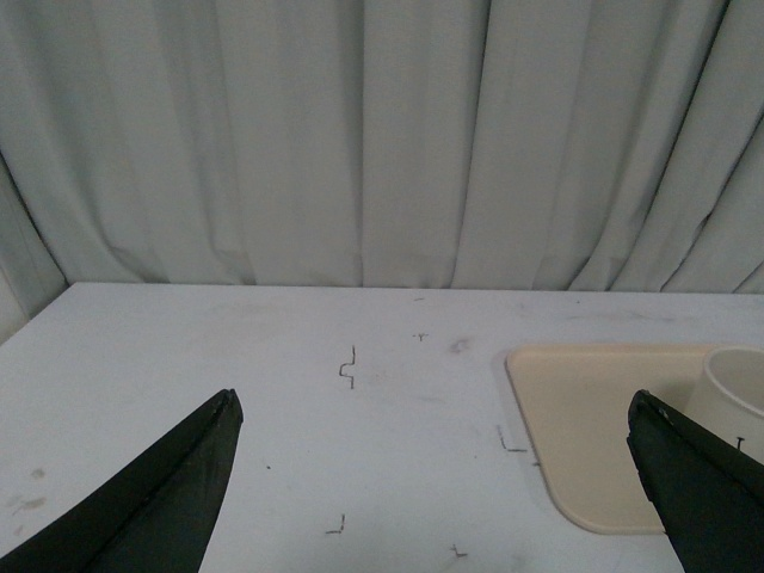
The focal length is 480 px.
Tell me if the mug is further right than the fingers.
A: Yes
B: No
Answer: A
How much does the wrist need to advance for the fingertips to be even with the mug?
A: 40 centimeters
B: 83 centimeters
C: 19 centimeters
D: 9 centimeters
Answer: C
